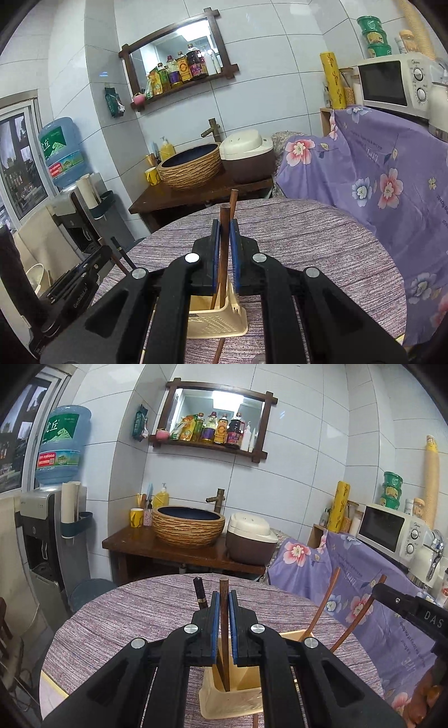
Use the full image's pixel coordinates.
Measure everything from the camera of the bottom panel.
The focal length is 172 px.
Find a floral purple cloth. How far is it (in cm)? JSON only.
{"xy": [350, 577], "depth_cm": 73.3}
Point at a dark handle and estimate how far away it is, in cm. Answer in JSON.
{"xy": [200, 591], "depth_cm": 15.6}
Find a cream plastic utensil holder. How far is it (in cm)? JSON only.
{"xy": [224, 697], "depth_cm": 11.7}
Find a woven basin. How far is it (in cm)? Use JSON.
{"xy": [188, 526], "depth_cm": 71.3}
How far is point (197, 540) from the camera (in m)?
0.764
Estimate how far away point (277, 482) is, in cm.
106.7
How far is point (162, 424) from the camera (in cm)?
85.2
